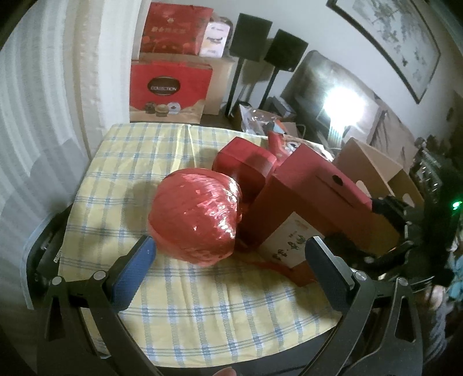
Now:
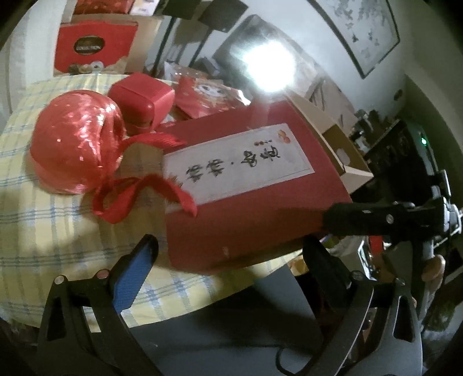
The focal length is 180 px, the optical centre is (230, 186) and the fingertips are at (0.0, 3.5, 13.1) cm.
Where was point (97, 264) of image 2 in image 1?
[213, 318]
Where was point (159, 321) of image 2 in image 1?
[255, 359]
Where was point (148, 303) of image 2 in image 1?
[254, 346]
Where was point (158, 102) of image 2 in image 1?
[267, 174]
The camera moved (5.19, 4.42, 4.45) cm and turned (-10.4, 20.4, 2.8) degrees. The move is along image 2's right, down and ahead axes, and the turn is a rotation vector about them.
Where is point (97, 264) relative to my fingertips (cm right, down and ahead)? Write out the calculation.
Match in image 1: (213, 318)
Lens distortion: too large to triangulate
Depth by eye ≈ 11.9 cm
Right of the camera ≈ -12.1 cm
Down from the camera ≈ 7.1 cm
Offset = (right, down, depth) - fingertips = (-12.1, 7.1, 11.9) - (0.0, 3.5, 13.1) = (-12.1, 3.6, -1.2) cm
If I closed now, would that point be between the fingertips? no
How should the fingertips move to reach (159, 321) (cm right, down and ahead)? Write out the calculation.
Match in image 1: (255, 359)
Lens distortion: too large to triangulate
Depth by eye ≈ 12.1 cm
Right of the camera ≈ -6.4 cm
Down from the camera ≈ 12.4 cm
Offset = (right, down, depth) - fingertips = (-6.4, 12.4, 12.1) - (0.0, 3.5, 13.1) = (-6.4, 8.9, -1.0) cm
If I closed now, would that point be between the fingertips? no
